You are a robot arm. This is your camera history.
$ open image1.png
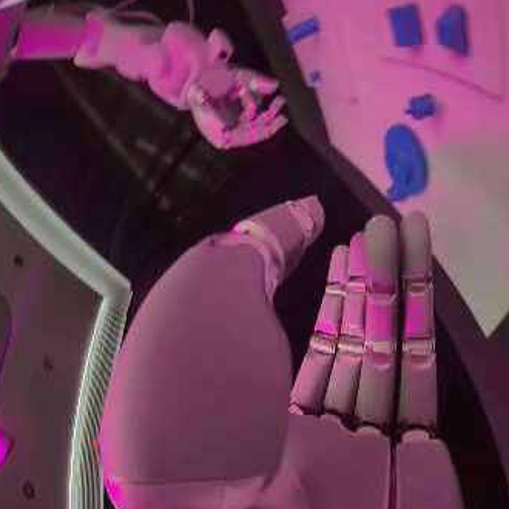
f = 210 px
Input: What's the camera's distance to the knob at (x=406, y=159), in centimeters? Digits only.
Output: 15.6
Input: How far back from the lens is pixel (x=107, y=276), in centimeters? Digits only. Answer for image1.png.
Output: 136.4
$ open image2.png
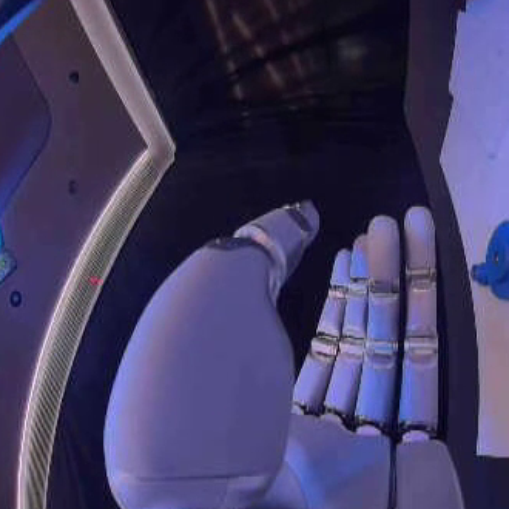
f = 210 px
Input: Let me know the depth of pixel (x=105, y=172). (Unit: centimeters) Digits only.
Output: 120.2
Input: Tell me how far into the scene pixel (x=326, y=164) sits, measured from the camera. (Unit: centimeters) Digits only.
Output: 84.0
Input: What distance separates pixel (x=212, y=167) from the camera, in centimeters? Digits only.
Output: 117.8
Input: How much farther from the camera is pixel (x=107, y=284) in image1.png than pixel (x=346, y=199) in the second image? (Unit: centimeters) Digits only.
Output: 62.9
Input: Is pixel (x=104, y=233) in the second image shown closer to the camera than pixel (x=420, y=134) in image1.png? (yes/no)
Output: no
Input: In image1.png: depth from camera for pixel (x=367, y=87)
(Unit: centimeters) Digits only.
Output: 18.0
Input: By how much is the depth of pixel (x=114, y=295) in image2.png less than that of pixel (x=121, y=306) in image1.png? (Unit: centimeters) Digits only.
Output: 26.6
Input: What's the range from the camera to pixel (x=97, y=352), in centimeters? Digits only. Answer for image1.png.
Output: 113.0
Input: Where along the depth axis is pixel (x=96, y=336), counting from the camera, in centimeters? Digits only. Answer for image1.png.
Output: 116.8
